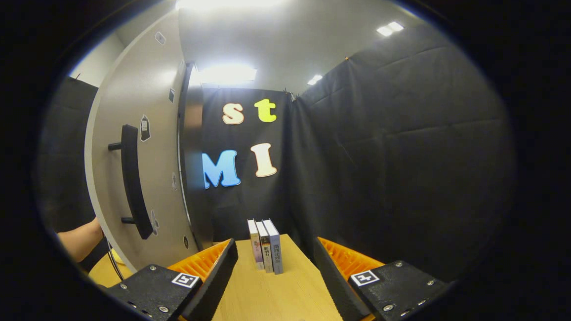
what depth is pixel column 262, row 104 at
~130.1 cm
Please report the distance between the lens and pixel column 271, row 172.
~119.9 cm
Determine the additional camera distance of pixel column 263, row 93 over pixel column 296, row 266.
~78.5 cm
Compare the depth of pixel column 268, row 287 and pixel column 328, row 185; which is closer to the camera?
Pixel column 268, row 287
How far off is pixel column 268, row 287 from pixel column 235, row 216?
~74.3 cm
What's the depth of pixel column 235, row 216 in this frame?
~107.3 cm
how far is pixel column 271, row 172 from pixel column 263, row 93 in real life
~82.2 cm
